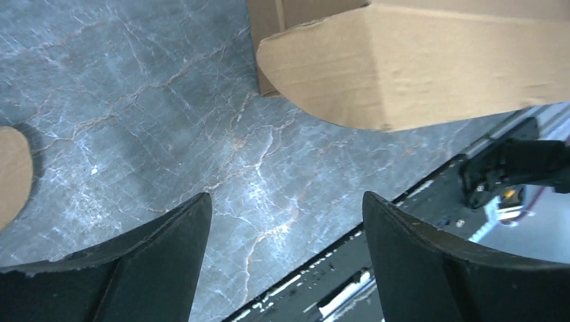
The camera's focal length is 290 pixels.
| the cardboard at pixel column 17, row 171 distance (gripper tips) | 0.167 metres |
